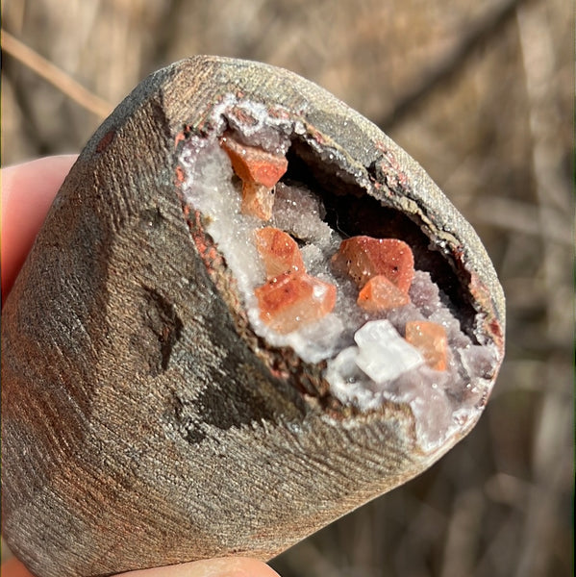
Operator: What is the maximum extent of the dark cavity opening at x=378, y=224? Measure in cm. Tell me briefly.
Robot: I make the dark cavity opening at x=378, y=224 about 3.2 cm.
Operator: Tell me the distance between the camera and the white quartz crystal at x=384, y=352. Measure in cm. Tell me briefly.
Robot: It's 11.0 cm away.
